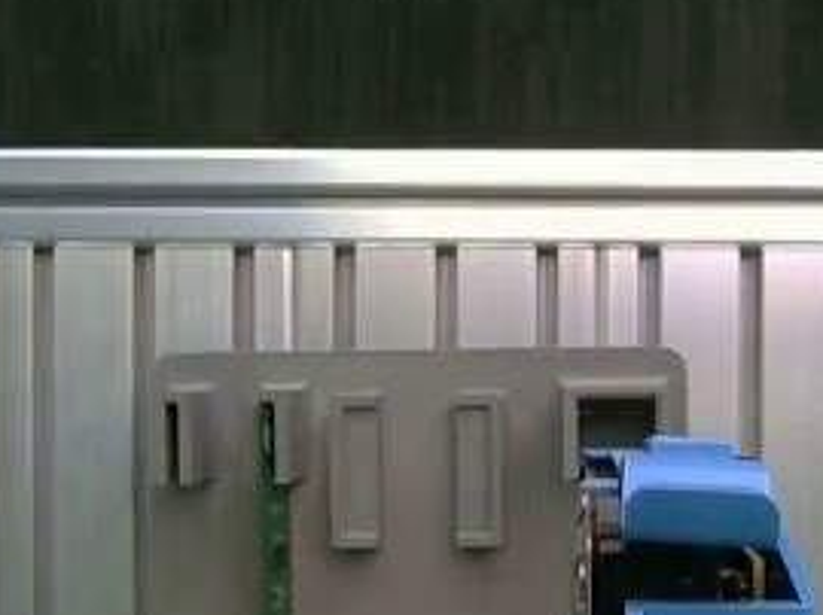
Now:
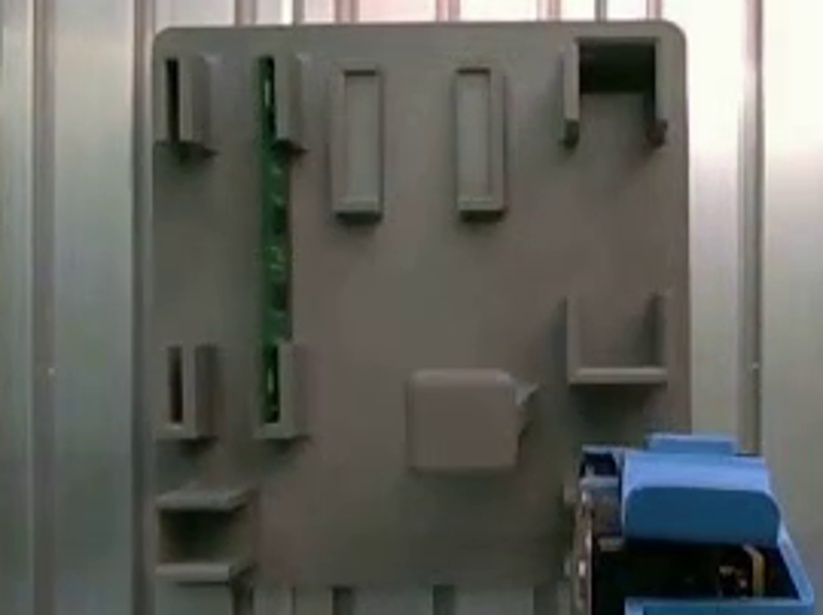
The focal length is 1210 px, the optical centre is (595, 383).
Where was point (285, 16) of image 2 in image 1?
[283, 341]
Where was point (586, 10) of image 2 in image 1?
[585, 336]
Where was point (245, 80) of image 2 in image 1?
[244, 417]
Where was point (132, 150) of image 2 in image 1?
[132, 475]
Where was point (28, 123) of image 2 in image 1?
[28, 444]
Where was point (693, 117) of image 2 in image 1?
hidden
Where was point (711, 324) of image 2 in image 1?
out of view
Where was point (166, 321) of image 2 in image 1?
out of view
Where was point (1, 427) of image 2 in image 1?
out of view
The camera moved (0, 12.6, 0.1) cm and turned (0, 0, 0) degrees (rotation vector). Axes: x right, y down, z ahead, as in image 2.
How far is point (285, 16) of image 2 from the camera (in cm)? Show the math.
Same point in image 1: (283, 341)
Lens distortion: small
Without the rotation = (283, 341) rotated by (0, 0, 0) degrees = (283, 341)
Disparity in y = 341 - 16 = 325 px
Pixels from centre = 341 - 383 = -42 px
Depth = (focal length * move down - pixels from centre * move ahead) / disparity = (1210 * 12.6 - (-42) * 0.1) / 325 = (15246 - (-4.2)) / 325 = 15250.2 / 325 = 46.9 cm
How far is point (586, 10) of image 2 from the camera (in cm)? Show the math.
Same point in image 1: (585, 336)
Lens distortion: small
Without the rotation = (585, 336) rotated by (0, 0, 0) degrees = (585, 336)
Disparity in y = 336 - 10 = 326 px
Pixels from centre = 336 - 383 = -47 px
Depth = (focal length * move down - pixels from centre * move ahead) / disparity = (1210 * 12.6 - (-47) * 0.1) / 326 = (15246 - (-4.7)) / 326 = 15250.7 / 326 = 46.8 cm
